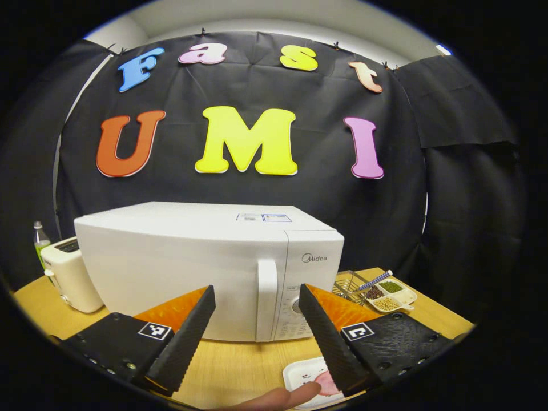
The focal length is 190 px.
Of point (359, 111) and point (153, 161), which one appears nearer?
point (153, 161)

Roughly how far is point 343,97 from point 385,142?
0.31m

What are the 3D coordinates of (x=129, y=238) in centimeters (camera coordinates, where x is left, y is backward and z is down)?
(18.2, -17.4, 4.7)

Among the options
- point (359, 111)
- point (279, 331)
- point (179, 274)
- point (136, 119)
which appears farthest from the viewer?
point (359, 111)

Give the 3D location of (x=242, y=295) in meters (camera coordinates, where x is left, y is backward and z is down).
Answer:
(0.039, -0.210, 0.134)

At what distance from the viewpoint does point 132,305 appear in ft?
0.61

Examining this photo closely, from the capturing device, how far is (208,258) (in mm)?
194

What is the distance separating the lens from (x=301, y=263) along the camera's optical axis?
215 mm

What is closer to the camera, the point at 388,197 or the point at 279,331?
the point at 279,331

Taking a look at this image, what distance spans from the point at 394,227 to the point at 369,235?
0.17 meters

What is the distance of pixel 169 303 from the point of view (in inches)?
3.76

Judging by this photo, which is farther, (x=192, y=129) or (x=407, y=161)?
(x=407, y=161)

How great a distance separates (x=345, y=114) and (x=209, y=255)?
805 millimetres

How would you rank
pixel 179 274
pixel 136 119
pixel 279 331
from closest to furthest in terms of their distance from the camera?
pixel 179 274
pixel 279 331
pixel 136 119

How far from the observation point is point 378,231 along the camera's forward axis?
72.5 centimetres

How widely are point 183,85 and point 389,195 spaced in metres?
1.05

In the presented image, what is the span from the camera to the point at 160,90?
1.666 feet

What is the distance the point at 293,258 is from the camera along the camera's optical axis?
21.3cm

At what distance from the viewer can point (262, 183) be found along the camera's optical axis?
634 mm

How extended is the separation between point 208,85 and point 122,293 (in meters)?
0.81

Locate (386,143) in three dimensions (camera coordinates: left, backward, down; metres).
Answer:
(-0.539, -0.701, -0.332)

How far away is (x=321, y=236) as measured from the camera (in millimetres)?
220

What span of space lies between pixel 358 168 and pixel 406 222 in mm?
431
